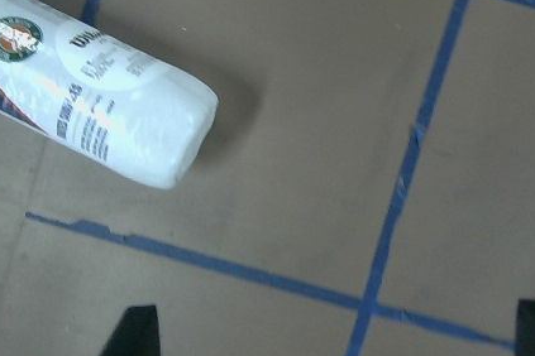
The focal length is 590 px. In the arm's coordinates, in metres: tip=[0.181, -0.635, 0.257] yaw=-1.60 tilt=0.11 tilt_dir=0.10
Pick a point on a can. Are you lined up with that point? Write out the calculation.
Can: at (123, 107)
Spot straight below the gripper: (314, 186)
Gap right in the picture ~ -0.110 m
Gap up in the picture ~ 0.058 m
Picture right, in the arm's axes = (cos(yaw), sin(yaw)) = (cos(-1.60), sin(-1.60)) = (-0.029, -1.000)
Picture up, in the arm's axes = (-sin(yaw), cos(yaw)) = (1.000, -0.029)
Move = gap right * picture right + gap up * picture up = -0.110 * (-0.029, -1.000) + 0.058 * (1.000, -0.029) = (0.061, 0.108) m
Goal = tip + move = (0.181, -0.635) + (0.061, 0.108) = (0.242, -0.527) m
Length of the move = sqrt(0.061**2 + 0.108**2) = 0.124 m
Lined up (within 0.02 m)? 0.124 >= 0.02, so no
